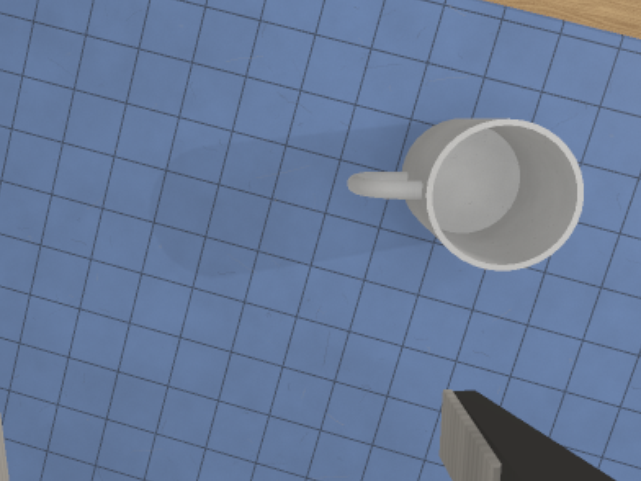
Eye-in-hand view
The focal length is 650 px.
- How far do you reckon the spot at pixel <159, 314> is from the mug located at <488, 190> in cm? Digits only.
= 22.9
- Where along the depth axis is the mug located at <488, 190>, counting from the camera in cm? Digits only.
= 42.1
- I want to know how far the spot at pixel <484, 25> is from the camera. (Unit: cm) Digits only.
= 40.5
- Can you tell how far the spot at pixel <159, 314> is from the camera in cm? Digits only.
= 43.8
